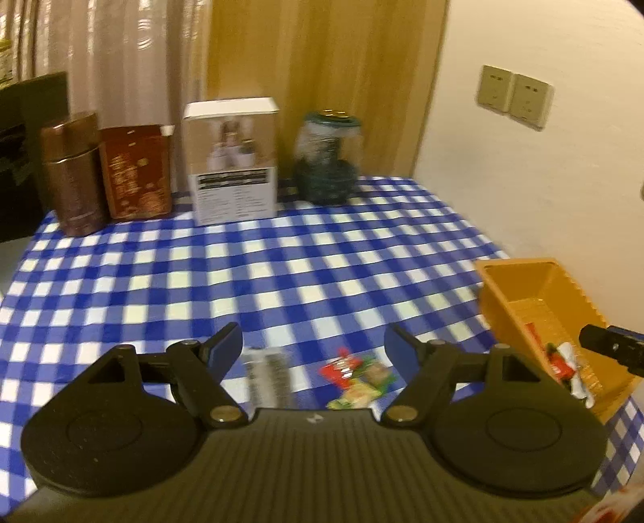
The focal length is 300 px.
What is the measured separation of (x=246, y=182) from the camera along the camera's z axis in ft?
1.471

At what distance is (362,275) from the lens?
412 mm

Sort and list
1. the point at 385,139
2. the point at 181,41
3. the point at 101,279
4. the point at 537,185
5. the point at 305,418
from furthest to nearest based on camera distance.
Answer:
1. the point at 181,41
2. the point at 385,139
3. the point at 537,185
4. the point at 101,279
5. the point at 305,418

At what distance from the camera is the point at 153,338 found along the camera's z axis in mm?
286

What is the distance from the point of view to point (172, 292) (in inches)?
13.50

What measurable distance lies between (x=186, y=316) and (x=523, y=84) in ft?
2.134

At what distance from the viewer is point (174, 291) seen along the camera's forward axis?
0.347 metres

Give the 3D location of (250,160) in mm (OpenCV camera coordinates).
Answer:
(-94, -141, 428)

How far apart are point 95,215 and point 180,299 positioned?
24.2 cm

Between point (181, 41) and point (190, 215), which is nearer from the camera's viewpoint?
point (190, 215)

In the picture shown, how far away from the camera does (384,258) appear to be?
447 mm

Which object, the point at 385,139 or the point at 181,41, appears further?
the point at 181,41

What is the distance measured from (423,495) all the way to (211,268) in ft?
1.268

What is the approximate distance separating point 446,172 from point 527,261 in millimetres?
324

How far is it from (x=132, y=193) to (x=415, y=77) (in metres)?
0.625

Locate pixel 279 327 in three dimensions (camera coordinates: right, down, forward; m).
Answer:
(-0.038, 0.080, 0.325)

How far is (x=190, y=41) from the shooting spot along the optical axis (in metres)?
0.971

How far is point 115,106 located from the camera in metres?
1.010

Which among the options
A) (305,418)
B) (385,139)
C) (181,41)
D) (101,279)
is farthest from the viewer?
(181,41)

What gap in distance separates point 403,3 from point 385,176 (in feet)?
1.416

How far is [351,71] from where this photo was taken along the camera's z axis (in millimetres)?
522

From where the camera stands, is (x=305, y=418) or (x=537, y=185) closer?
(x=305, y=418)

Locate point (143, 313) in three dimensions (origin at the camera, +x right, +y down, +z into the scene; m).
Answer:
(-0.200, 0.069, 0.308)
